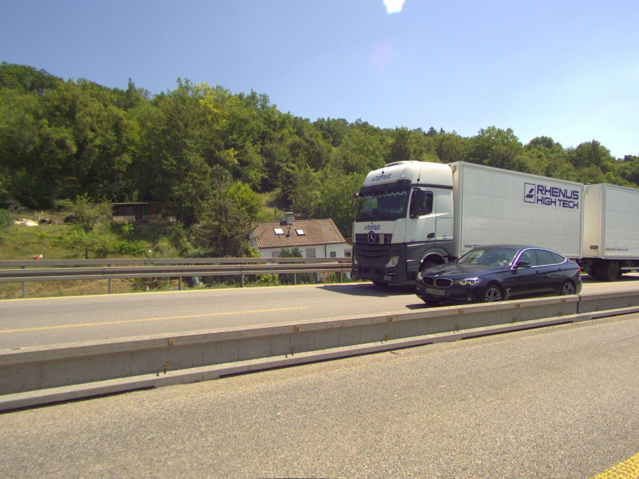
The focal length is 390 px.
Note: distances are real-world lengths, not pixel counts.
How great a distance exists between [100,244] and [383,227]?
148 feet

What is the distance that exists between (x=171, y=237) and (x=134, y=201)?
10.1m

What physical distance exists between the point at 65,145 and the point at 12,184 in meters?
8.86

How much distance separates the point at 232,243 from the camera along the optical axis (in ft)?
116

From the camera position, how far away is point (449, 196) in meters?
12.6

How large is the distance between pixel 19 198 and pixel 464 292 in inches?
2582

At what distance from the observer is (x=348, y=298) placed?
9.94 meters

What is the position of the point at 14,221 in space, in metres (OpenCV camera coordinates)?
(-40.33, -2.26, 49.89)

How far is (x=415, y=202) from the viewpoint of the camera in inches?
584

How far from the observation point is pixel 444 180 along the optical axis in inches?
491

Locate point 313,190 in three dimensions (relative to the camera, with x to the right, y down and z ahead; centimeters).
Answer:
(-109, -802, 6695)

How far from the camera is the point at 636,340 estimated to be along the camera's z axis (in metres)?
6.36

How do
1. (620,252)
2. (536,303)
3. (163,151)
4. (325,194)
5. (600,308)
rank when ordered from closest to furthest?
(536,303) → (600,308) → (620,252) → (163,151) → (325,194)

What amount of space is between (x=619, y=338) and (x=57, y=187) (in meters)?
68.4

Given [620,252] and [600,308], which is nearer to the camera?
[600,308]

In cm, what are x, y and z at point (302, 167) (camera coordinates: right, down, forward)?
(-337, -1291, 7343)

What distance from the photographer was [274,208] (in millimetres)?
61136

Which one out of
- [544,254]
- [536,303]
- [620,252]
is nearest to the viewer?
[536,303]

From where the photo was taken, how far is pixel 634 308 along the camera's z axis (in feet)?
31.5

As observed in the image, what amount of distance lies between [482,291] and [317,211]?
53136 millimetres

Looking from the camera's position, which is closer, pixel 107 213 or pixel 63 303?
pixel 63 303

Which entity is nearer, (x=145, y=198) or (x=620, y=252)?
(x=620, y=252)

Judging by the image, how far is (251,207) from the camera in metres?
54.0
